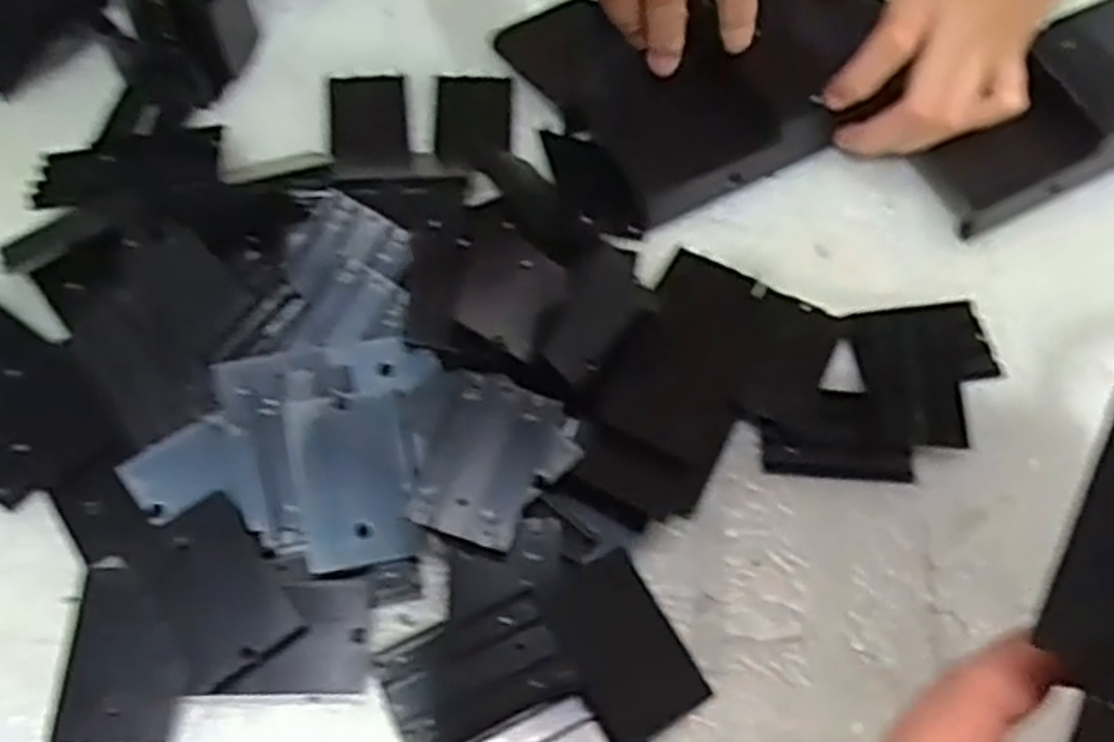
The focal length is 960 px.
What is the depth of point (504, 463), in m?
0.310
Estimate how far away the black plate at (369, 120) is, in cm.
40.9
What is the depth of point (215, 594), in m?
0.298
